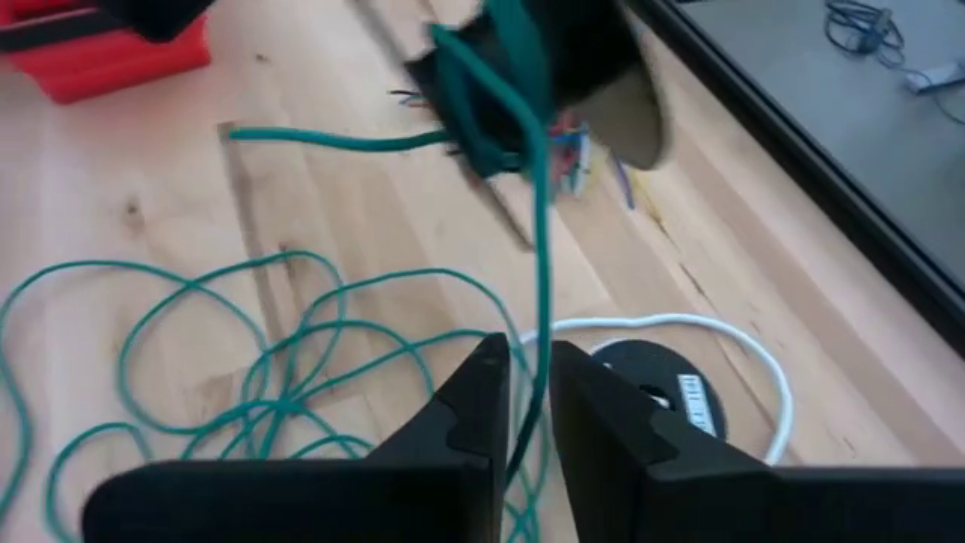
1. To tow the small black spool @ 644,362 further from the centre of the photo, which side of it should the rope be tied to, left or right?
right
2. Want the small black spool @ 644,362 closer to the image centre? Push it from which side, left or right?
right
